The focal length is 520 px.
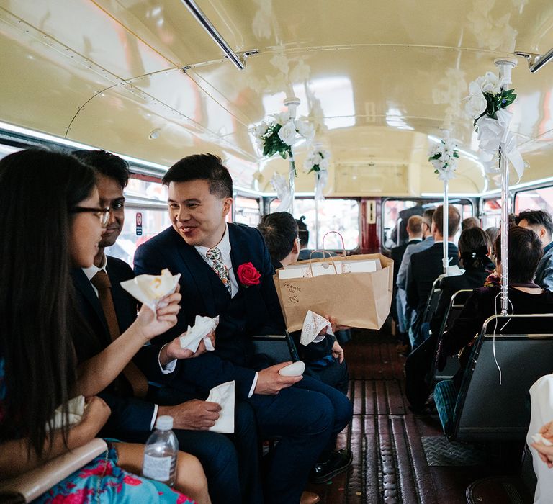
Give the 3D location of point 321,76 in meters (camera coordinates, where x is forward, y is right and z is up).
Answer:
(4.59, 0.40, 1.54)

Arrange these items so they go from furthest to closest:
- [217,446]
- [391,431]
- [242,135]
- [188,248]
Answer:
[242,135] → [391,431] → [188,248] → [217,446]

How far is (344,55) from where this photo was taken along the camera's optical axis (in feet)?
13.4

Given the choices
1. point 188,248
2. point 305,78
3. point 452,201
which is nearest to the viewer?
point 188,248

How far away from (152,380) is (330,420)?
851mm

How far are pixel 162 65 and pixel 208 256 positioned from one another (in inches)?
70.4

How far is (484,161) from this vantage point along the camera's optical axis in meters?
3.80

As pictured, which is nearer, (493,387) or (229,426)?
(229,426)

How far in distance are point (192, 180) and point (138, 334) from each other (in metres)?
1.01

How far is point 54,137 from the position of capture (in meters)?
3.21

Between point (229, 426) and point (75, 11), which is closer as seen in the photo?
point (229, 426)

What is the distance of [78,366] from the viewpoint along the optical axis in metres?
1.80

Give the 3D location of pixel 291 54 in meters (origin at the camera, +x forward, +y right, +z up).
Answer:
(3.97, 0.12, 1.50)

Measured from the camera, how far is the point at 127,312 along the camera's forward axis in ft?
7.37

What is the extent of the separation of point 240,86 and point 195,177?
2.27m

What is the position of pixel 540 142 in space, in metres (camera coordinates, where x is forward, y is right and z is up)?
(5.32, 2.69, 1.11)

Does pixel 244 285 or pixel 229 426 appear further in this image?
pixel 244 285

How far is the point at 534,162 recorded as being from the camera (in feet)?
18.8

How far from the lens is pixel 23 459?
4.83ft

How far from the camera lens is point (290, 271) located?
8.11 ft

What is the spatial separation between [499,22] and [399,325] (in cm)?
394

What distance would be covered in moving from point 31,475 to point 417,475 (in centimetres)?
240

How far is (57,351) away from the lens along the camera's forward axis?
1.53 m
